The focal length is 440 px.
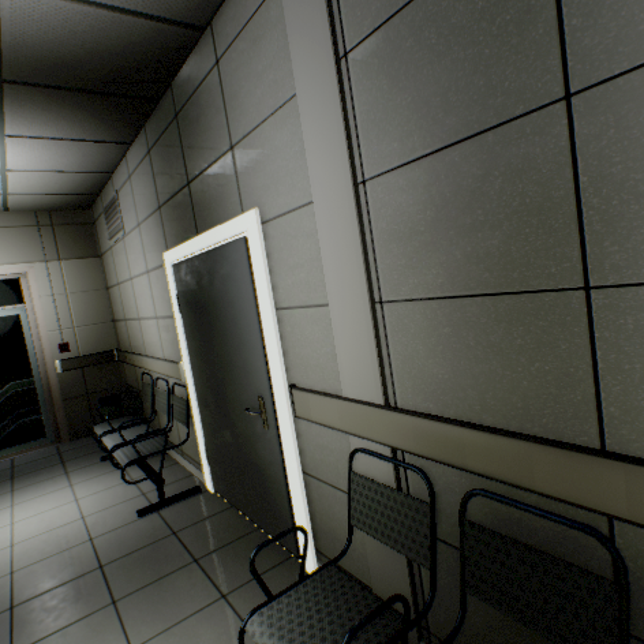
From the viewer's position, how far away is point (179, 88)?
3.12 metres

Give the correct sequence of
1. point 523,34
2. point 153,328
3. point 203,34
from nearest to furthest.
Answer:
1. point 523,34
2. point 203,34
3. point 153,328

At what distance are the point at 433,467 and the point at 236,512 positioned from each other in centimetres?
243

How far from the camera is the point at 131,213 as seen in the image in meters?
4.82

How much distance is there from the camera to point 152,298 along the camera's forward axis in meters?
4.75

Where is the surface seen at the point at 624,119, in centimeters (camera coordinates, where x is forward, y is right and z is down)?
(96, 70, -47)

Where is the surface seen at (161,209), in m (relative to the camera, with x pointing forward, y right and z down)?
(3.94, -1.39, -0.99)

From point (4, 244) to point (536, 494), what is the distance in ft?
23.4

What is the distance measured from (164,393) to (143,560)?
75.6 inches

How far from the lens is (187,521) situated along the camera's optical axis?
3607 millimetres

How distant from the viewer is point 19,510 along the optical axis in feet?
14.5

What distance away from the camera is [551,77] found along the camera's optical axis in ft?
3.53

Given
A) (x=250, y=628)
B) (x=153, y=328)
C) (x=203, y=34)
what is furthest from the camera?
(x=153, y=328)

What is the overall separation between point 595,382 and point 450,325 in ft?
1.61

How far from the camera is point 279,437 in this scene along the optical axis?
2.71m

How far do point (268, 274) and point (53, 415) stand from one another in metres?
5.68

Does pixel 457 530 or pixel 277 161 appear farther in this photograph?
pixel 277 161

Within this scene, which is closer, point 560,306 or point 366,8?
point 560,306

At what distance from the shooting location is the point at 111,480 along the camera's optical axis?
15.7 feet

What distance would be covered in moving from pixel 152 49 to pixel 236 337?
1848 millimetres

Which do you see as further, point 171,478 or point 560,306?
point 171,478

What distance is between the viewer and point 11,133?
371 centimetres

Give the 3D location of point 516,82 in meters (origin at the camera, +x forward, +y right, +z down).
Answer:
(1.15, 0.54, -0.66)
